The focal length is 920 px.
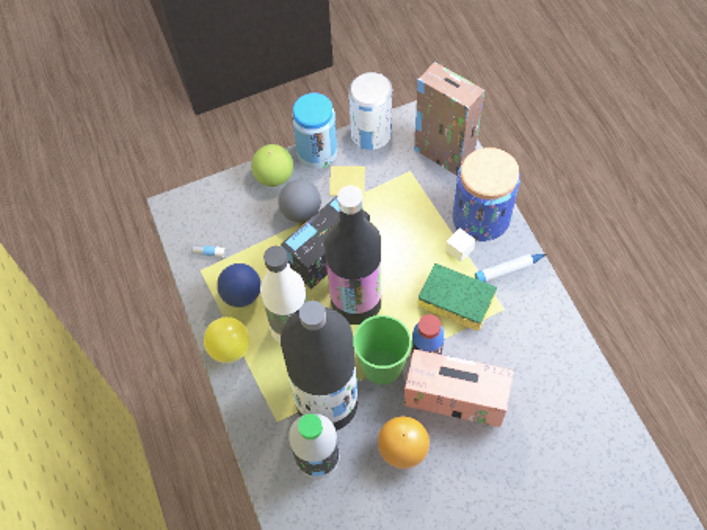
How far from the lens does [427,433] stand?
1253 millimetres

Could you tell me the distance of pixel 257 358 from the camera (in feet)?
4.433

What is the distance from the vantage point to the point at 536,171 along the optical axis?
2545mm

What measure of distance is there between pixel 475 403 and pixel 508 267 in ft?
0.799

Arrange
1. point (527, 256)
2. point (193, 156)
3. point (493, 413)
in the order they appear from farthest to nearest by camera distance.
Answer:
point (193, 156), point (527, 256), point (493, 413)

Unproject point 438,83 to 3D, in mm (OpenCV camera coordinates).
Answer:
(120, -259, 1347)

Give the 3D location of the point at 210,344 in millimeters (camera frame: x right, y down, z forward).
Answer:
(-203, 113, 1303)

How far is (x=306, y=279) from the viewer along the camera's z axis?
1383 mm

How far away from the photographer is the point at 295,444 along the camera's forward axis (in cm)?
117.9

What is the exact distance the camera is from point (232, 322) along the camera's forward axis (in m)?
1.314

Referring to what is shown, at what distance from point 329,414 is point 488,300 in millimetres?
293

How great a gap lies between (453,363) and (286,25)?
149.9cm

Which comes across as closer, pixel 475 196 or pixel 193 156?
pixel 475 196

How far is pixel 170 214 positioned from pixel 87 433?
433 mm

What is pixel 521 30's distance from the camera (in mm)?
2769

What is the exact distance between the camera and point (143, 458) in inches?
84.92
